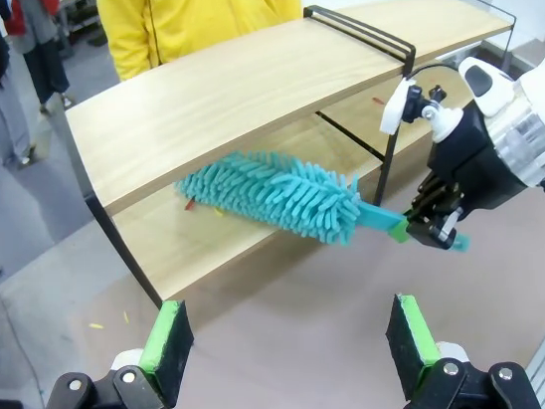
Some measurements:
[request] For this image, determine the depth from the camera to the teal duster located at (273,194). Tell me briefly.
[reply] Roughly 43.2 centimetres.
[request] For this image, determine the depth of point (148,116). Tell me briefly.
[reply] Roughly 36.3 centimetres.
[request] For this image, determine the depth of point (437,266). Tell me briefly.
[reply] Roughly 61.4 centimetres.
